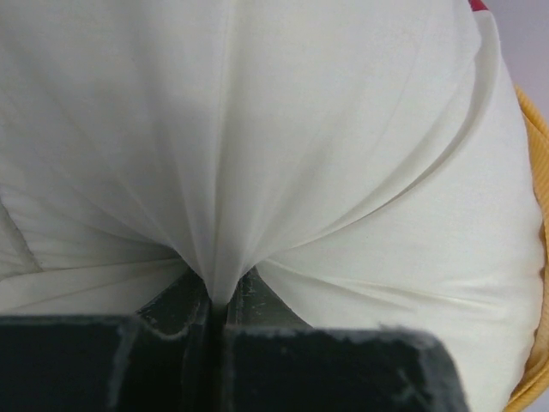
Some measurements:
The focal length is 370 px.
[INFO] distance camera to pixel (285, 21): 12.6 cm
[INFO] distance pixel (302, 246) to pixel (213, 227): 4.2 cm
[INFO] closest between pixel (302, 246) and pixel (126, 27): pixel (126, 27)
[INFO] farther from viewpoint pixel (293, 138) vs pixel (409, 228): pixel (409, 228)
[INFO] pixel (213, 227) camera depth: 11.9 cm
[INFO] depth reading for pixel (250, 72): 12.3 cm
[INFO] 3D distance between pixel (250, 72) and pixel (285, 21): 2.2 cm
